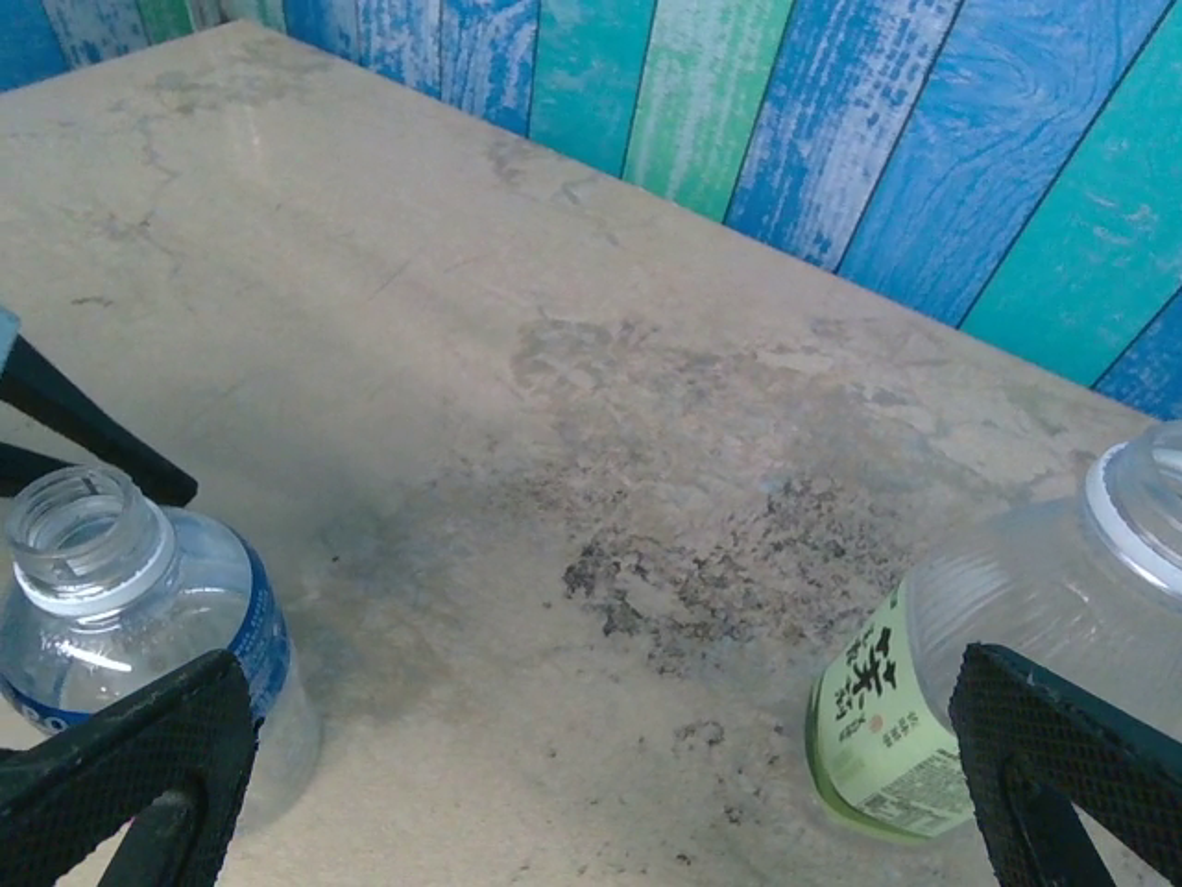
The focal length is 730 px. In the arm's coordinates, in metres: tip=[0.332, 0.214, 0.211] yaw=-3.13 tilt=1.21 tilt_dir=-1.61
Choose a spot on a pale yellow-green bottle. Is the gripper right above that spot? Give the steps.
Pale yellow-green bottle: pixel (880, 717)
Spot straight below the gripper: below the picture
Error right in the picture ~ 0.100 m
Error up in the picture ~ 0.043 m
Picture right, in the arm's axes = (cos(yaw), sin(yaw)) = (cos(-3.13), sin(-3.13)) = (-1.000, -0.012)
Picture up, in the arm's axes = (-sin(yaw), cos(yaw)) = (0.012, -1.000)
Move = error right * picture right + error up * picture up = 0.100 * (-1.000, -0.012) + 0.043 * (0.012, -1.000) = (-0.099, -0.044) m
New position = tip + move = (0.332, 0.214) + (-0.099, -0.044) = (0.233, 0.170) m
Distance to move = sqrt((-0.099)**2 + (-0.044)**2) = 0.108 m
Lined up (within 0.02 m)? 0.108 >= 0.02, so no
